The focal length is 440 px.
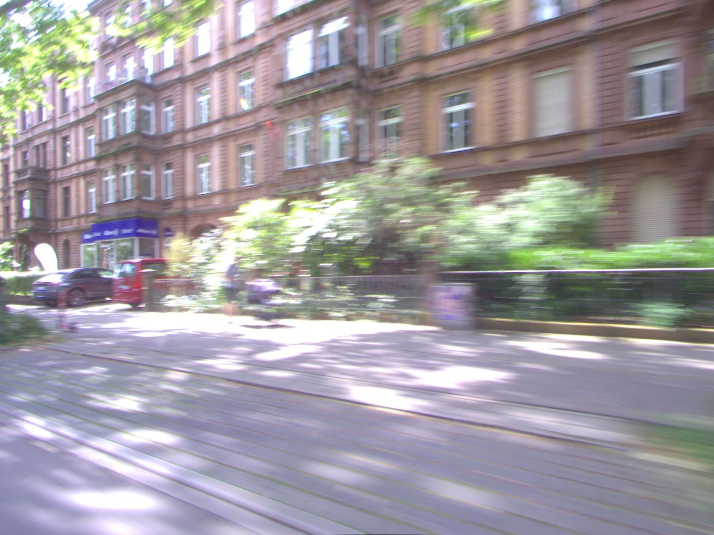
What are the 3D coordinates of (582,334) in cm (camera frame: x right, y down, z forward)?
(445, 127, 842)

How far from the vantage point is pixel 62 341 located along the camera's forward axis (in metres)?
9.72

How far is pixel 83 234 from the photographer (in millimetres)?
32828

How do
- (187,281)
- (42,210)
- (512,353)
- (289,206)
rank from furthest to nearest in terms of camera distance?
(42,210), (289,206), (187,281), (512,353)

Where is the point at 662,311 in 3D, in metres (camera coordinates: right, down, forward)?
(5.54, 0.77, 7.63)

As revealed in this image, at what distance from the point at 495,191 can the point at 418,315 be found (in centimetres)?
716

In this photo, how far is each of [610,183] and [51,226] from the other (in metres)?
38.4

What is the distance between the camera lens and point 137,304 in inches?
759

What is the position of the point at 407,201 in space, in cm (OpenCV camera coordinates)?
(124, -154, 1061)

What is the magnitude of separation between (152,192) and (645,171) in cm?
2712

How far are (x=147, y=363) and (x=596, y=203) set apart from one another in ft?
37.2

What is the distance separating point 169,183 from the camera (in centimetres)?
2755

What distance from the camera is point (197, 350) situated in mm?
8272

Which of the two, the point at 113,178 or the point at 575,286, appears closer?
the point at 575,286

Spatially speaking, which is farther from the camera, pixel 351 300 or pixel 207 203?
pixel 207 203

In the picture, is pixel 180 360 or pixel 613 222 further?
pixel 613 222

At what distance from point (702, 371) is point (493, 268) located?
4661 mm

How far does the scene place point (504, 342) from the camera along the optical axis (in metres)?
8.07

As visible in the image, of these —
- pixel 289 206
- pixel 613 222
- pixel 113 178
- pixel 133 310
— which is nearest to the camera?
pixel 613 222

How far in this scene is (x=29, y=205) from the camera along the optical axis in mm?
35359

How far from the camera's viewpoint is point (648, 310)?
7991 mm

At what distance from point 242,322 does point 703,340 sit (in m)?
10.6

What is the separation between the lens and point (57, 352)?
8.68 metres
